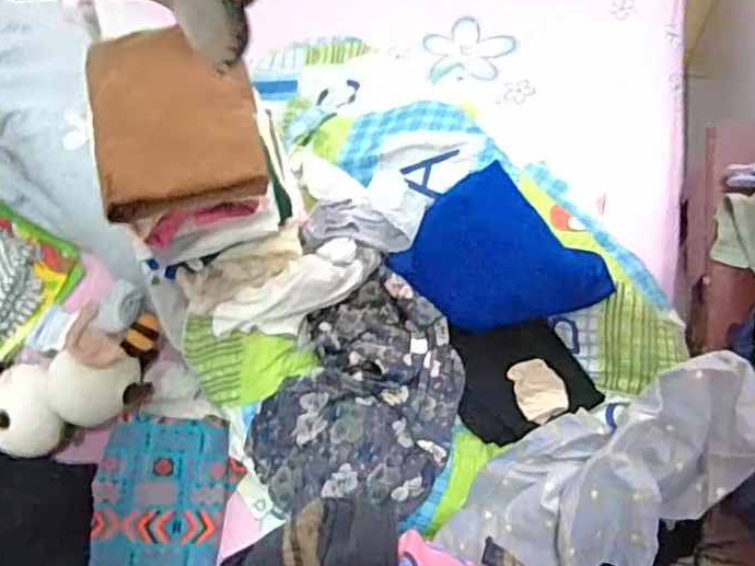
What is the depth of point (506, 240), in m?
0.95
